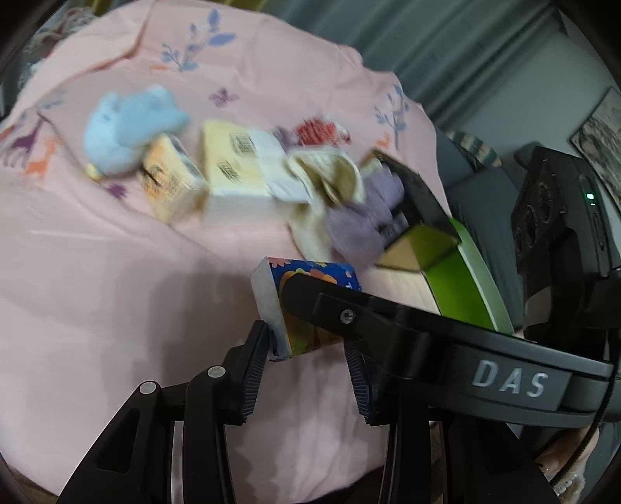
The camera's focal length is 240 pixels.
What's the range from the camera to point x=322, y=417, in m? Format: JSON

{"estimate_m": 0.161}

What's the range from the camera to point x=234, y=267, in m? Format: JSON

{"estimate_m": 0.193}

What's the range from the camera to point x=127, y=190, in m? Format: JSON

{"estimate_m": 0.171}

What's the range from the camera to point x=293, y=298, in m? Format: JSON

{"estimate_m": 0.098}

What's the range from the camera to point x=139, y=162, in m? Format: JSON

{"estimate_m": 0.164}

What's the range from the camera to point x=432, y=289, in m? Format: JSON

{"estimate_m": 0.338}

